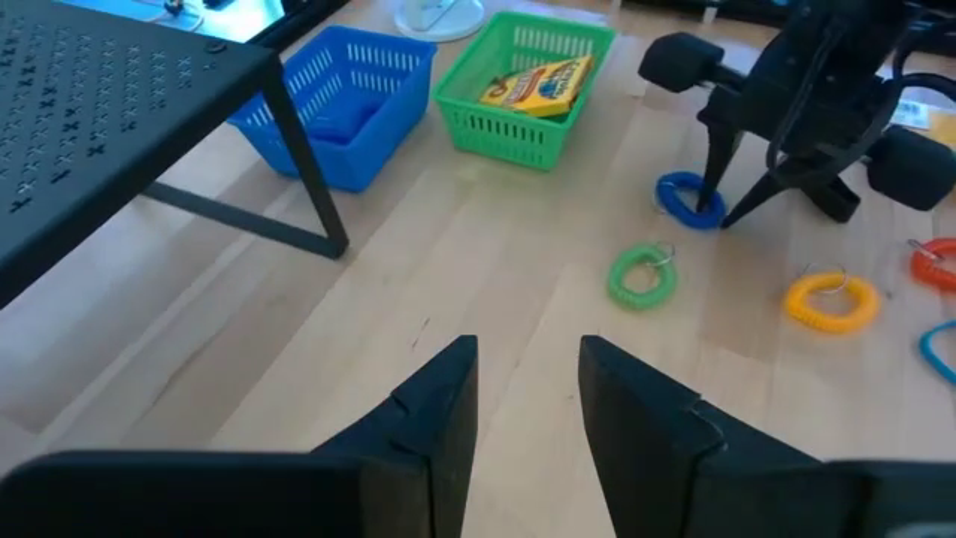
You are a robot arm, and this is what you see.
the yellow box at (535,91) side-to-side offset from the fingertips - right by 0.033 metres
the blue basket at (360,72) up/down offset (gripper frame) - up by 0.079 metres
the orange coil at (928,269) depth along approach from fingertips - 0.212 metres
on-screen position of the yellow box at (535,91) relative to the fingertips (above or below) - above
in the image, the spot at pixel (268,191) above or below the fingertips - above
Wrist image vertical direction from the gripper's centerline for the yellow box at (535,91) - up
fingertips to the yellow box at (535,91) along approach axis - 0.339 metres
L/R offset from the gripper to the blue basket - left by 0.127 metres
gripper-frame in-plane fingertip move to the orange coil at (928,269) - right by 0.293 metres, down by 0.053 metres
